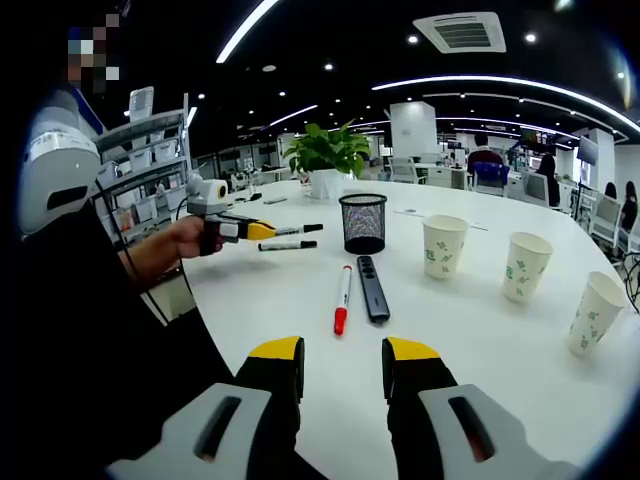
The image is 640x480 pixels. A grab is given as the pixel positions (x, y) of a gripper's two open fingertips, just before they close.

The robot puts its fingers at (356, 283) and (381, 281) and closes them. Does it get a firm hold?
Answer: Yes

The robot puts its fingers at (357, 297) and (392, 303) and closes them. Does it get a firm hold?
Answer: Yes

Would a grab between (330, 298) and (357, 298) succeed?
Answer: Yes

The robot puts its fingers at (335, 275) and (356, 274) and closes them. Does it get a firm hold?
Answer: No

